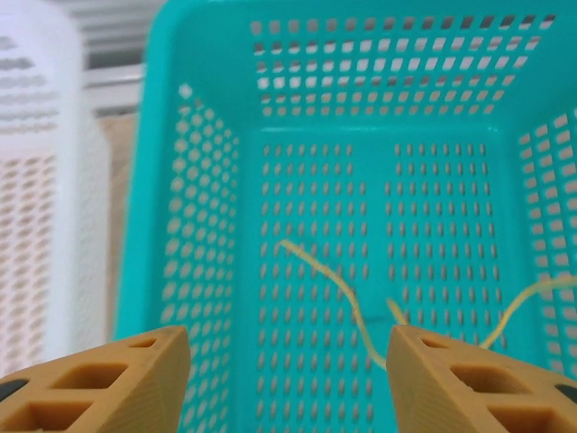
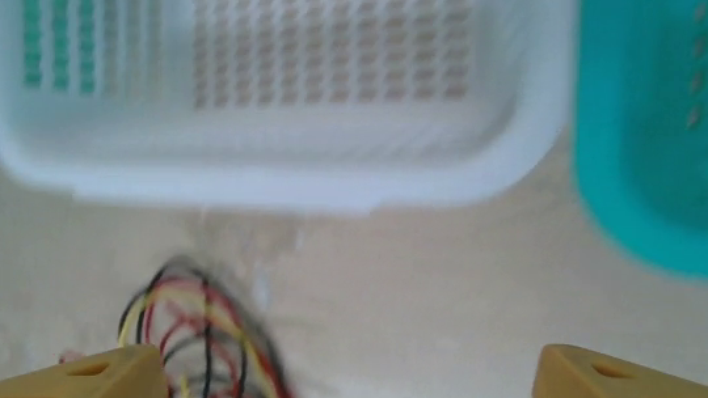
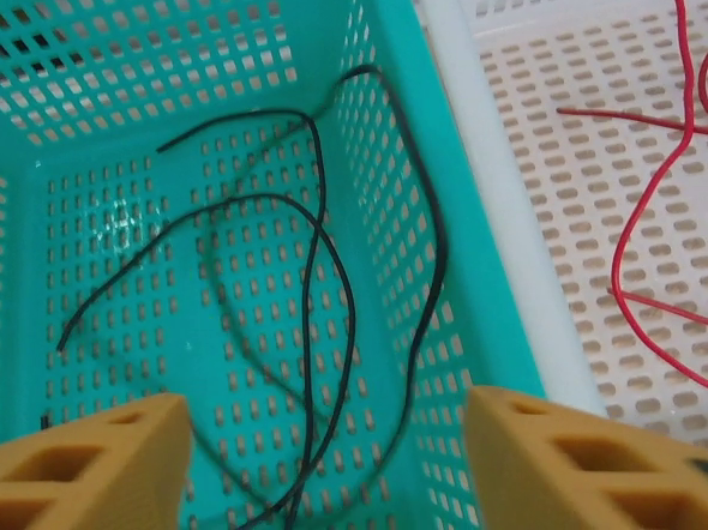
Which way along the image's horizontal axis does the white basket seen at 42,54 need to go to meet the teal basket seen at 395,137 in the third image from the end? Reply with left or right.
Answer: Right
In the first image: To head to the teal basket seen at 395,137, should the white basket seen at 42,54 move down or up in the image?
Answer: Down
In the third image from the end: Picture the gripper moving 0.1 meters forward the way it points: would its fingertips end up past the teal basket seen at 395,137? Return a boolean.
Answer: False
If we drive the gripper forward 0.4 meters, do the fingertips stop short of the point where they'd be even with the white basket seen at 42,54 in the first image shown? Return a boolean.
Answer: False
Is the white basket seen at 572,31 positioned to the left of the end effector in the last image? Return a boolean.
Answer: False
